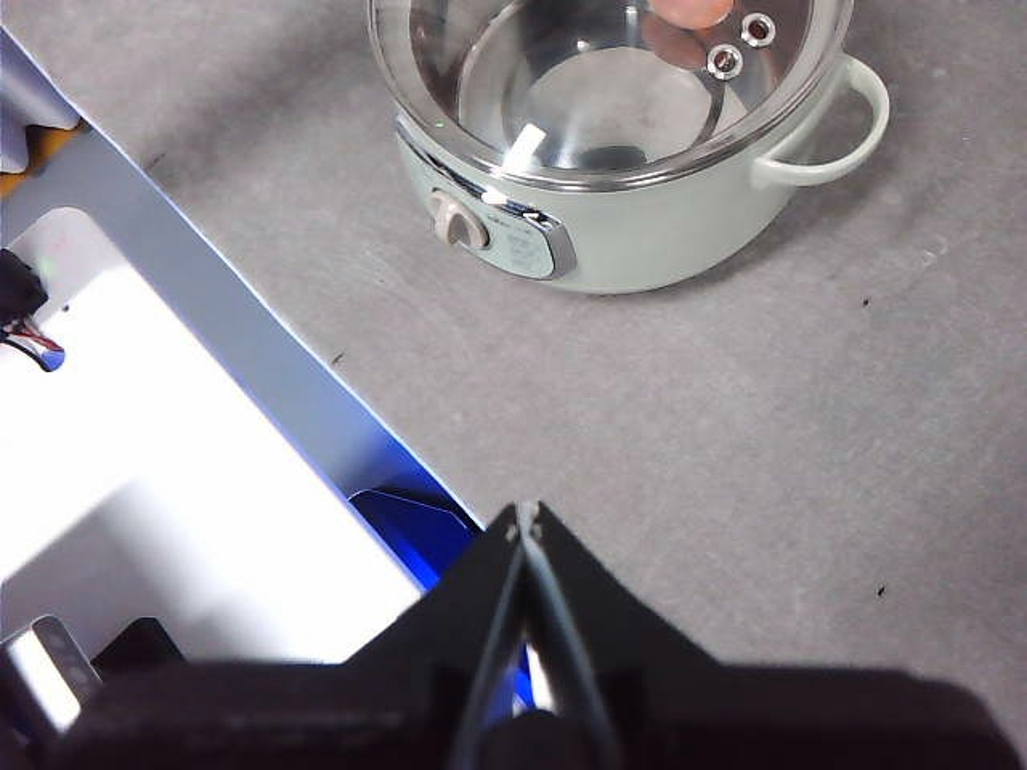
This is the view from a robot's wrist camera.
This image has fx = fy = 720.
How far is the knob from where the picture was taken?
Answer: The camera is 37.9 cm from the knob.
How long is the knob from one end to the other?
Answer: I'd put the knob at 3.6 cm.
